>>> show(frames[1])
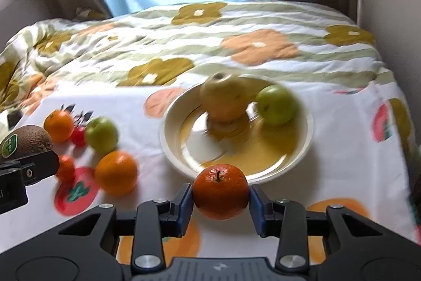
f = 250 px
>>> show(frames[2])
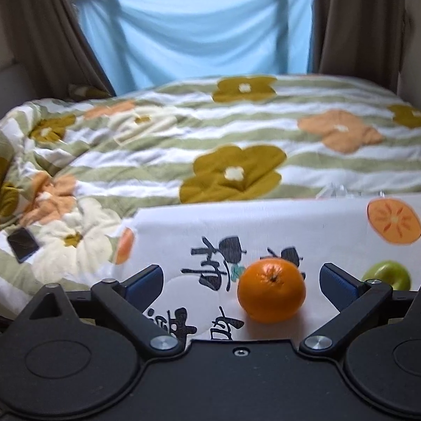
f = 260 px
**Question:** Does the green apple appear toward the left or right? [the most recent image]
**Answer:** right

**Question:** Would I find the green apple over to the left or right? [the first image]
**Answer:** right

